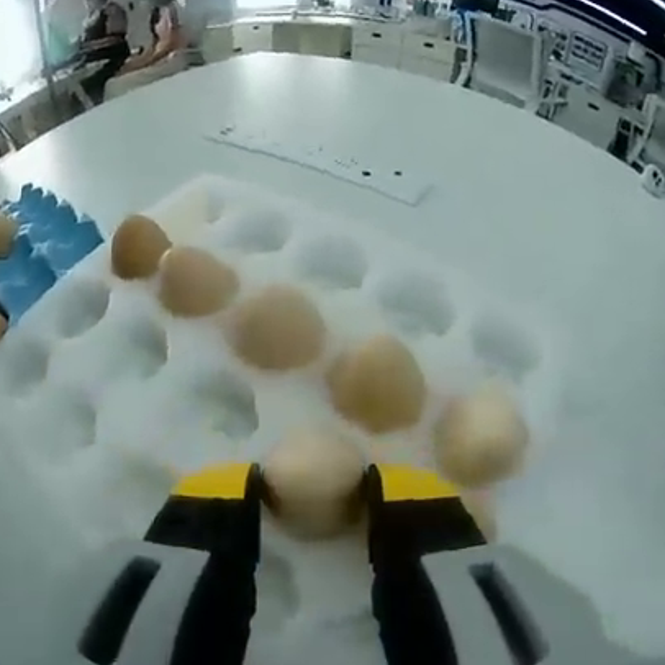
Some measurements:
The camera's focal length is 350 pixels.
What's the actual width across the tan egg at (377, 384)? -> 1.4 inches.
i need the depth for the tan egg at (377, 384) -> 5.0 inches.
